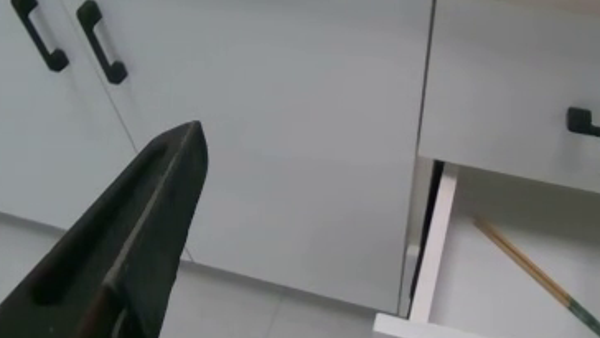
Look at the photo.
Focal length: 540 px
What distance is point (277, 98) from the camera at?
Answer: 21.3 in
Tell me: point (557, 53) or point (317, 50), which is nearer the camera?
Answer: Point (557, 53)
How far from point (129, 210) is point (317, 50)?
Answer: 15.4 in
